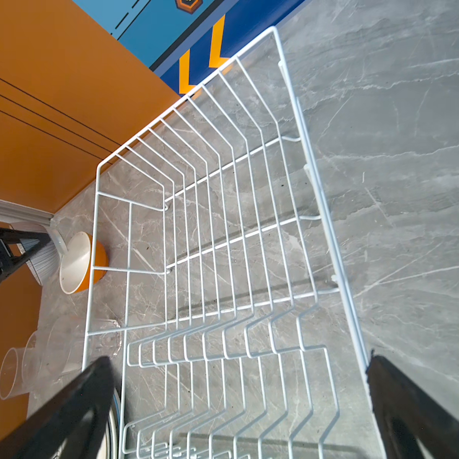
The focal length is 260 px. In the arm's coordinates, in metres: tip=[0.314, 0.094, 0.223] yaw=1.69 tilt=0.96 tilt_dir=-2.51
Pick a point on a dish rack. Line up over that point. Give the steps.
Dish rack: at (231, 281)
Where the gripper would land: (358, 334)
Offset right in the image ≈ -0.152 m
Offset up in the image ≈ 0.059 m
Image right, in the arm's axes = (cos(yaw), sin(yaw)) = (cos(1.69), sin(1.69)) = (-0.119, 0.993)
Image up, in the arm's axes = (-sin(yaw), cos(yaw)) = (-0.993, -0.119)
Move = offset right × image right + offset up × image up = -0.152 × (-0.119, 0.993) + 0.059 × (-0.993, -0.119) = (-0.040, -0.158) m
Goal = tip + move = (0.314, 0.094) + (-0.040, -0.158) = (0.274, -0.064) m
Distance to move = √((-0.040)² + (-0.158)²) = 0.163 m
Lined up to begin with (within 0.02 m)? 0.163 ≥ 0.02, so no
